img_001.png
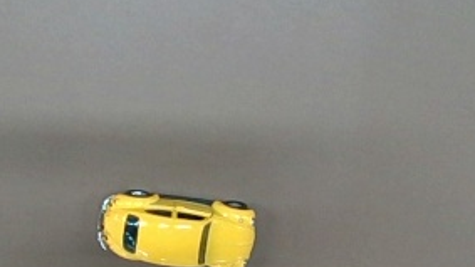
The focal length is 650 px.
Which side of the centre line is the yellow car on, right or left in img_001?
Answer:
left
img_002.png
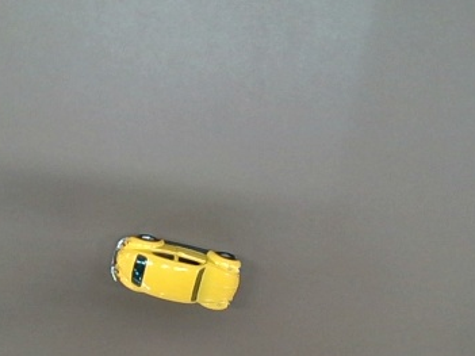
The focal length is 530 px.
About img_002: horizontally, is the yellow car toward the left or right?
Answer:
left
